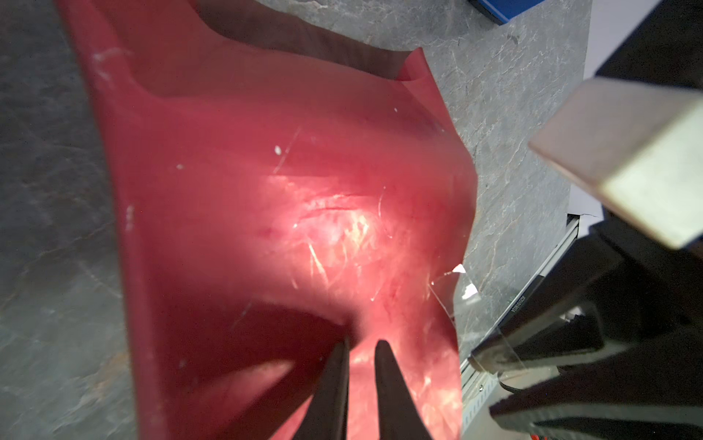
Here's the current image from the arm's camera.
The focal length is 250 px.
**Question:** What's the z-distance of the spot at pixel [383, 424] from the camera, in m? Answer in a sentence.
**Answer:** The camera is separated from the spot at pixel [383, 424] by 0.067 meters.

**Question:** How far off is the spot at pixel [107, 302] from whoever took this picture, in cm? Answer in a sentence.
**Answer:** The range from the camera to the spot at pixel [107, 302] is 11.0 centimeters.

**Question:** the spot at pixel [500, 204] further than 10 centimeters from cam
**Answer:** Yes.

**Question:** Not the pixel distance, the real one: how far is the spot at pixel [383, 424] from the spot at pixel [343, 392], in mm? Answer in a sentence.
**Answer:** Taking depth into account, the spot at pixel [383, 424] and the spot at pixel [343, 392] are 13 millimeters apart.

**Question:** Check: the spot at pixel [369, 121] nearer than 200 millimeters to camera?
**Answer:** Yes.

